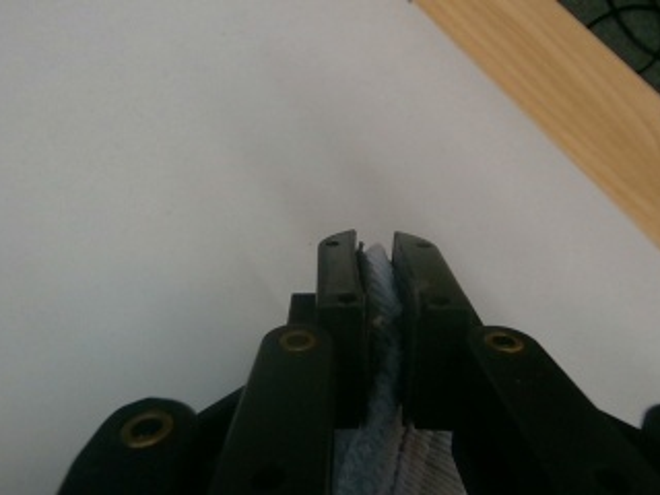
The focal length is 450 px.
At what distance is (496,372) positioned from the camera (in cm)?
6.5

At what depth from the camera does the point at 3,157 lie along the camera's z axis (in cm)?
16.1

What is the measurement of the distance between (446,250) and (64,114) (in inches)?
6.12

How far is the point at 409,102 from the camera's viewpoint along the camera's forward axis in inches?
7.67

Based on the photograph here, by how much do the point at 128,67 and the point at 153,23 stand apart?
0.025 m

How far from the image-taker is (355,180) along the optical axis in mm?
178

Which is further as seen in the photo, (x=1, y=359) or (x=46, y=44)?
(x=46, y=44)

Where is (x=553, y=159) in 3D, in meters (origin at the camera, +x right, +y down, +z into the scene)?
(0.097, -0.038, 0.194)

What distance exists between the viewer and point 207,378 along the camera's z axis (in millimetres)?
145

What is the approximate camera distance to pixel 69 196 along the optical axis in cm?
16.0

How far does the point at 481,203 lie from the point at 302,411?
14.6 cm

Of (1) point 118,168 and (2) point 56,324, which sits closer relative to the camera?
(2) point 56,324

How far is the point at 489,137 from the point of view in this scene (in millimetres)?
194

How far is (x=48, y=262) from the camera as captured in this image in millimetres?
151

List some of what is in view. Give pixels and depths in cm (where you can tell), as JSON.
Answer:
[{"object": "wooden strip", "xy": [636, 145], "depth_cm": 22.9}, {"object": "garment", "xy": [384, 454]}]

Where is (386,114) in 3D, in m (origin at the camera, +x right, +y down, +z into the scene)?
(0.024, -0.057, 0.191)

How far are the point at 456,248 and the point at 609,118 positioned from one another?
0.133m

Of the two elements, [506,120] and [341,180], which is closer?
[341,180]
